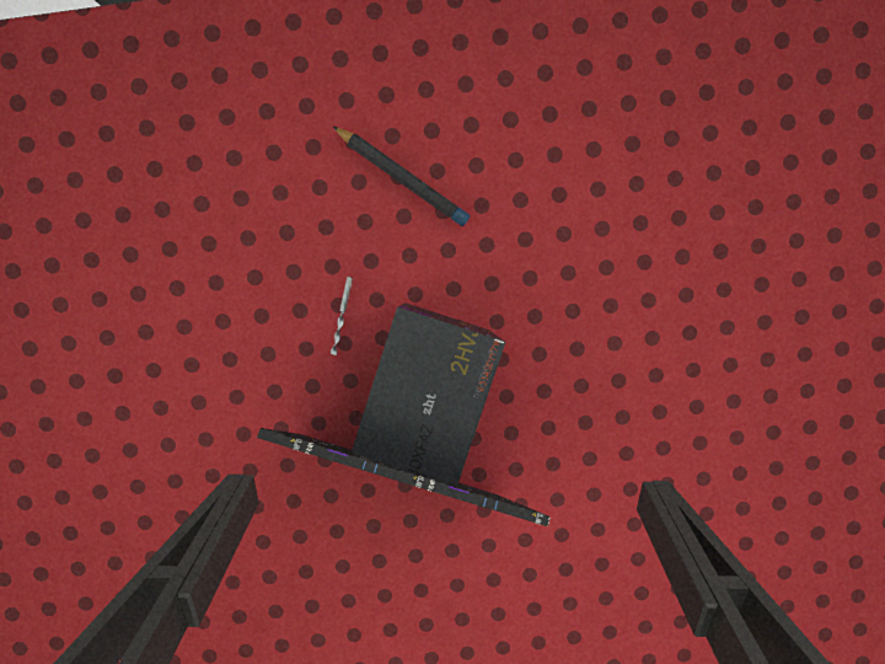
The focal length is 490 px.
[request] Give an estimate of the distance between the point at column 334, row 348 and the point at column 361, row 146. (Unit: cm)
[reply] 13.0 centimeters.
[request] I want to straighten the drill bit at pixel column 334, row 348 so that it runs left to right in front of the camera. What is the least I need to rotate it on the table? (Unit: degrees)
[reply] 77°.
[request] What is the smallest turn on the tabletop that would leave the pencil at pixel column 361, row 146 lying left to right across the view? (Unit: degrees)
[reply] 35°.
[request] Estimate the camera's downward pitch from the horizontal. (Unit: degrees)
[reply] 85°.
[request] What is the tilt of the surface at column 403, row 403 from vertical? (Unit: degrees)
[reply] 90°.
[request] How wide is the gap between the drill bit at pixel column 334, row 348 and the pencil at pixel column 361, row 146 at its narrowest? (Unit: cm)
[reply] 6.7 centimeters.
